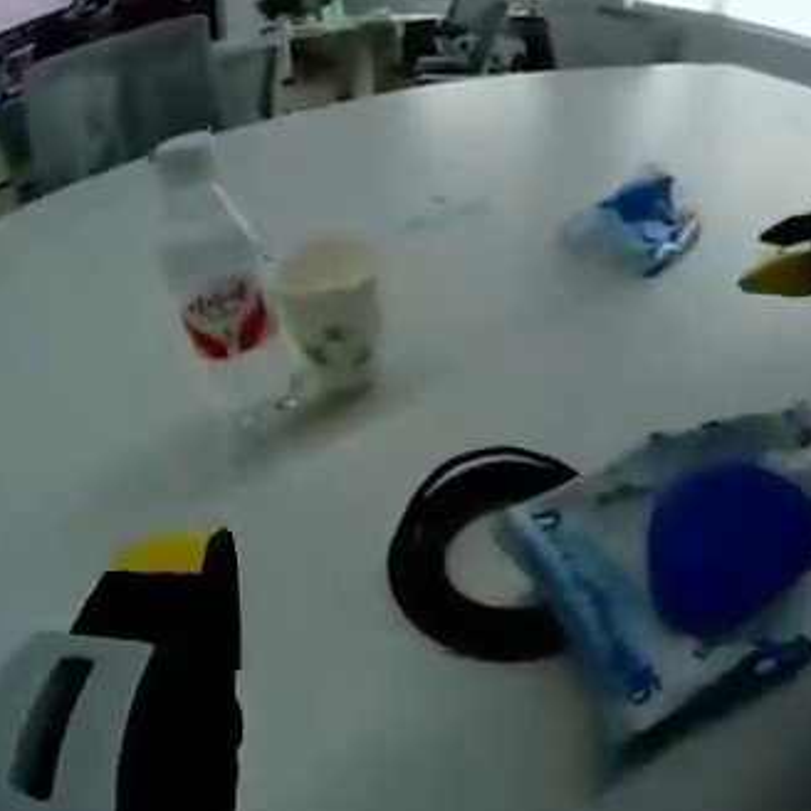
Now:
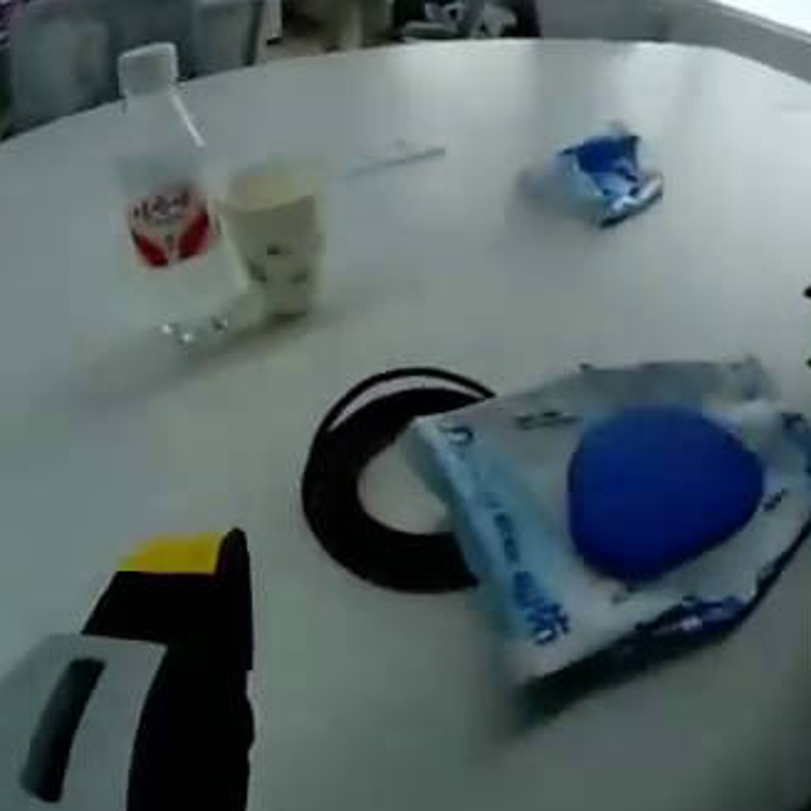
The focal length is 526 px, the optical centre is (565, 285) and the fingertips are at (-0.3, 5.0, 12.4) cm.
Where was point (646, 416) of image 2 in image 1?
[711, 476]
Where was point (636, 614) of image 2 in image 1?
[719, 665]
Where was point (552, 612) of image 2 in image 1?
[645, 674]
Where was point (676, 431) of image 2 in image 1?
[739, 487]
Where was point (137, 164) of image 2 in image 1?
[185, 257]
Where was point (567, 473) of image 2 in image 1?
[645, 541]
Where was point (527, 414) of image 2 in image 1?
[606, 490]
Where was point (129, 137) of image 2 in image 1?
[174, 229]
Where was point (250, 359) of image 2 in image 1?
[321, 444]
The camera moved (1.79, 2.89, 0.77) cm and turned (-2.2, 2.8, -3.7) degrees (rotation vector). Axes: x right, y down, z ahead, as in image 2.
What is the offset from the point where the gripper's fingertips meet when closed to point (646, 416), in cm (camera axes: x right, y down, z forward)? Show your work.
In image 1: (711, 476)
Lens distortion: too large to triangulate
Estimated depth ≈ 24.4 cm
Right of the camera ≈ 3.9 cm
Down from the camera ≈ 6.3 cm
Offset = (right, down, depth) − fingertips = (3.9, 6.3, 24.4) − (-0.3, 5.0, 12.4) = (4.2, 1.3, 12.0) cm
Between the fingers? no
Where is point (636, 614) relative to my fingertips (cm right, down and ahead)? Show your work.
In image 1: (719, 665)
Lens distortion: too large to triangulate
Estimated depth ≈ 17.0 cm
Right of the camera ≈ 2.7 cm
Down from the camera ≈ 12.5 cm
Offset = (right, down, depth) − fingertips = (2.7, 12.5, 17.0) − (-0.3, 5.0, 12.4) = (3.0, 7.5, 4.6) cm
Between the fingers? no
